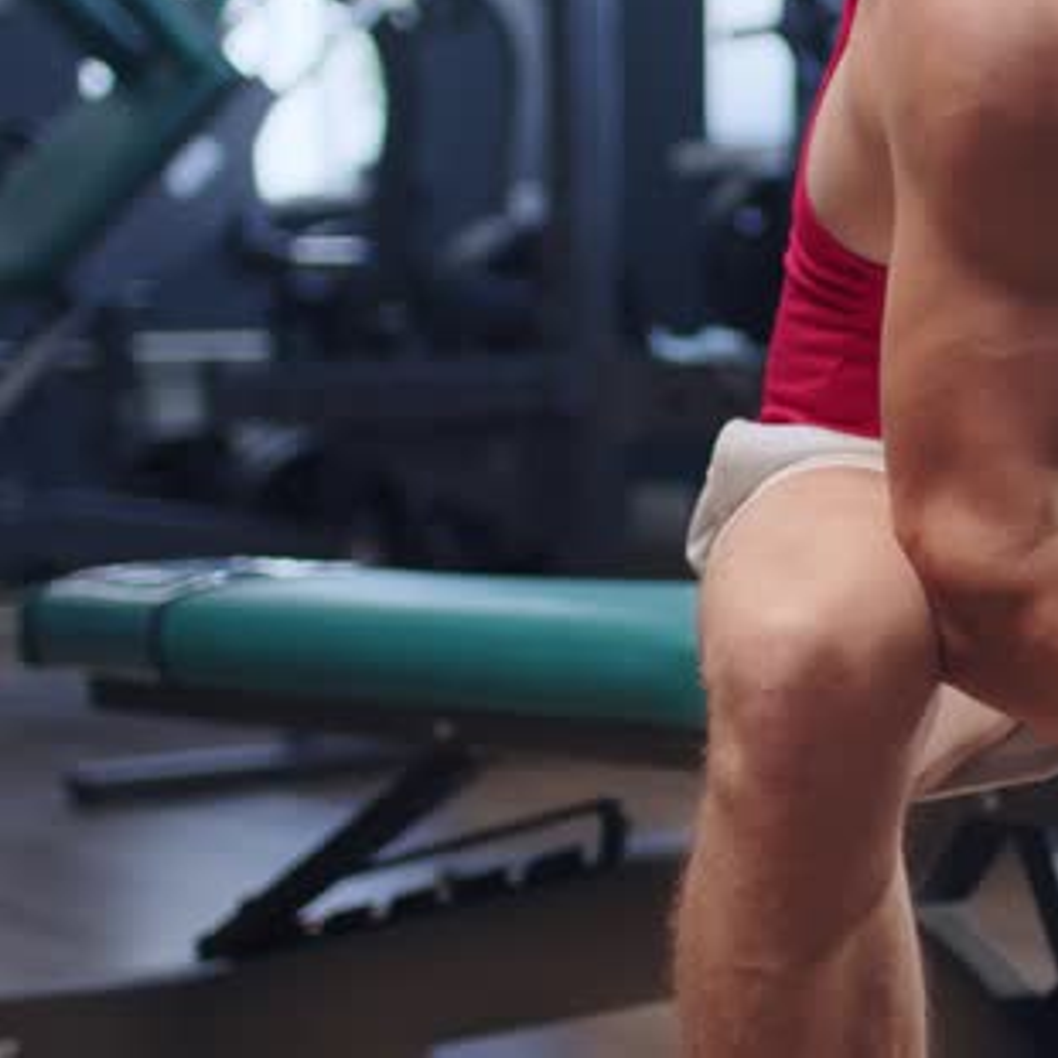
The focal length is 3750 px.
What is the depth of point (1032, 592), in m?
1.870
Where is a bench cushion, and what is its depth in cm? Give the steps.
Position in the image: (377, 636)
Opposite edges: (22, 616), (691, 656)
Apparent span = √((691 − 22)² + (656 − 616)²) = 670 px
Real span ≈ 50.9 cm
Depth = focal length × real span ÷ apparent span = 3750 × 50.9 ÷ 670 = 284.9 cm
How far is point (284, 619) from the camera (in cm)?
291.2
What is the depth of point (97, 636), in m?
3.026
